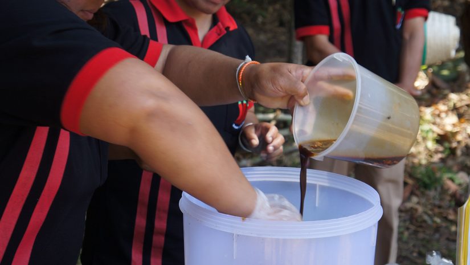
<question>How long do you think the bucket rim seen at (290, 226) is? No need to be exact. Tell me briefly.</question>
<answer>It's about 30 cm long.</answer>
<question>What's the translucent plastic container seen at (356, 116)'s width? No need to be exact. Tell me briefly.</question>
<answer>I'd estimate 16 cm.</answer>
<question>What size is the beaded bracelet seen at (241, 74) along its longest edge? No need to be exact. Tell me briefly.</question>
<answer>I'd say 7 cm.</answer>
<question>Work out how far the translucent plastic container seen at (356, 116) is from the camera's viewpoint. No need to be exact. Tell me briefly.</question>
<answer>144 cm or so.</answer>
